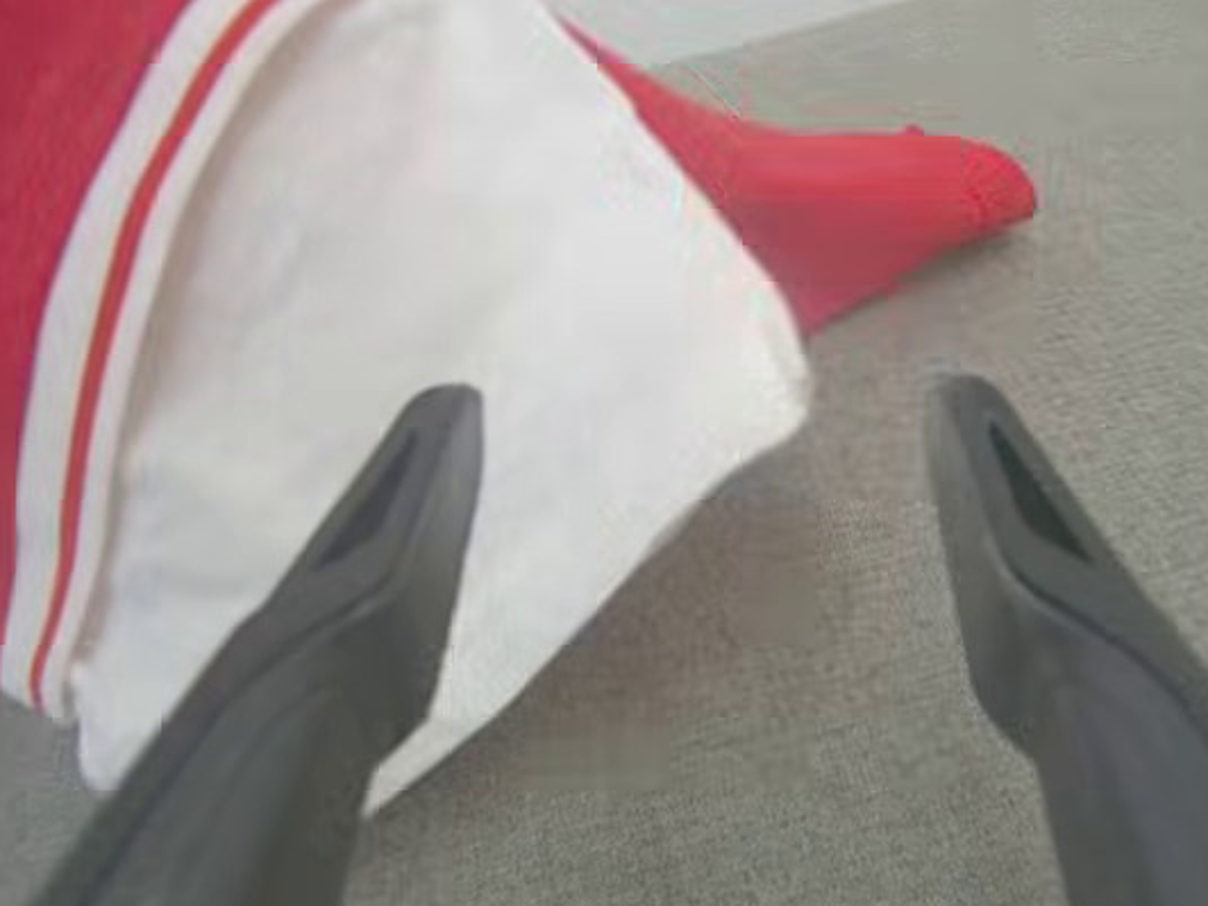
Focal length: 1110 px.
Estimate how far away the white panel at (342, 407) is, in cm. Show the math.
Physical span ≈ 14.5 cm
Edge pixels: (57, 646), (654, 146)
Apparent span = √((654 - 57)² + (646 - 146)²) = 779 px
Distance = focal length · physical span / apparent span = 1110 · 14.5 / 779 = 20.7 cm
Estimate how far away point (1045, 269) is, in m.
0.288
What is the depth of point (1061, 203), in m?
0.313
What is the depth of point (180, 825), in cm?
6.6
